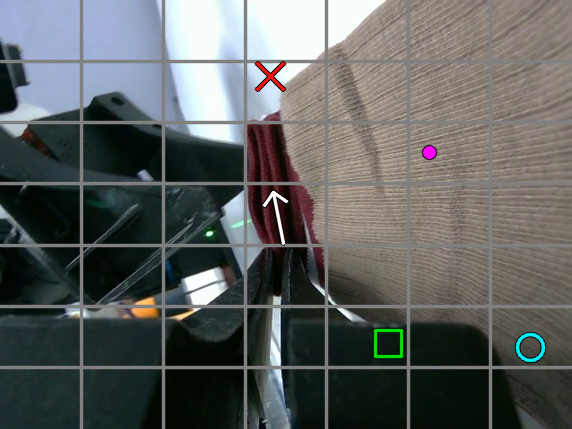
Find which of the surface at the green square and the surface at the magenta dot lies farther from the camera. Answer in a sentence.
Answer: The more distant is the surface at the magenta dot.
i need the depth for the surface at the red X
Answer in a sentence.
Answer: The depth is 147 millimetres.
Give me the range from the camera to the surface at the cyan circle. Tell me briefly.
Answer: 62 millimetres, roughly.
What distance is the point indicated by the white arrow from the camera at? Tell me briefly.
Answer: Approximately 134 millimetres.
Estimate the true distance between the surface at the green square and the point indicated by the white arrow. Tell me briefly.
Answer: roughly 105 millimetres
